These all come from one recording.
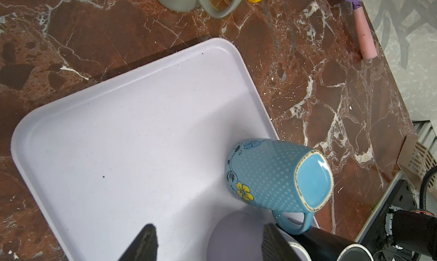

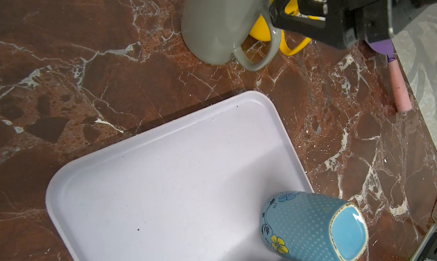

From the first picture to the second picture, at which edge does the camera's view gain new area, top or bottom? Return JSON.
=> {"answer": "top"}
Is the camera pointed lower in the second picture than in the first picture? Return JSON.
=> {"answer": "no"}
